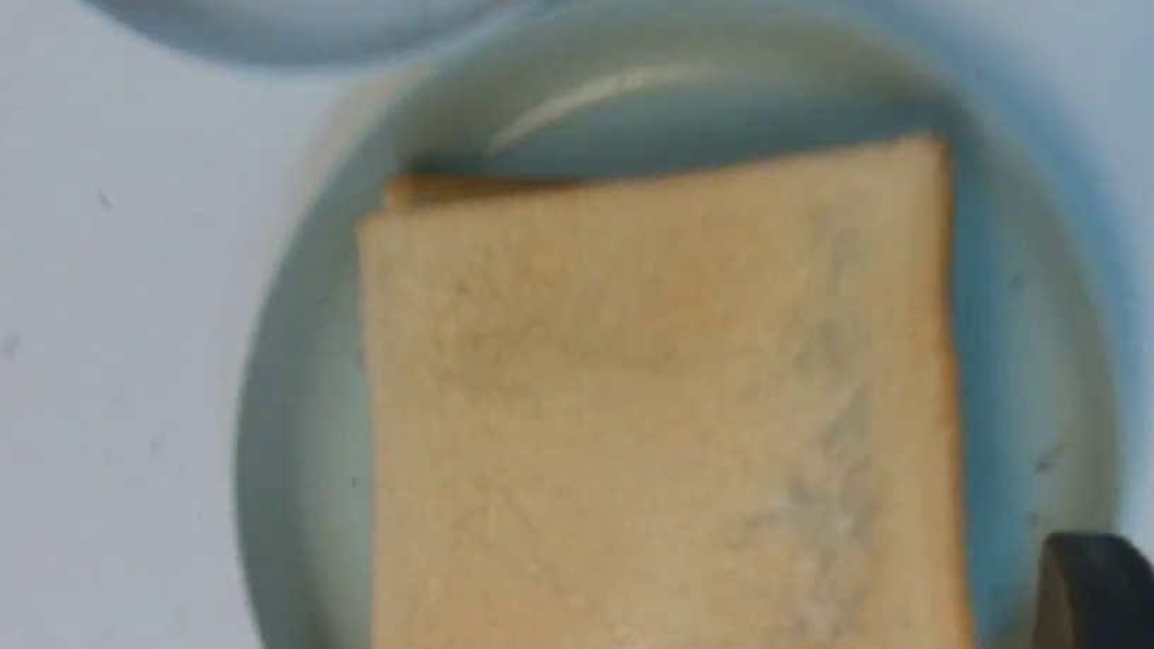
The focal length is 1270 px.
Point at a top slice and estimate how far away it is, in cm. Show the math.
Position in the image: (661, 467)
Endpoints: (374, 468), (962, 468)
Size in the image = 962 − 374 = 588 px
Actual size ≈ 12.1 cm
Depth = focal length × actual size / size in the image = 1270 × 12.1 / 588 = 26.1 cm
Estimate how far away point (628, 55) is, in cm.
30.1
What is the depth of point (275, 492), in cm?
29.9
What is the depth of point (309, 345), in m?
0.300
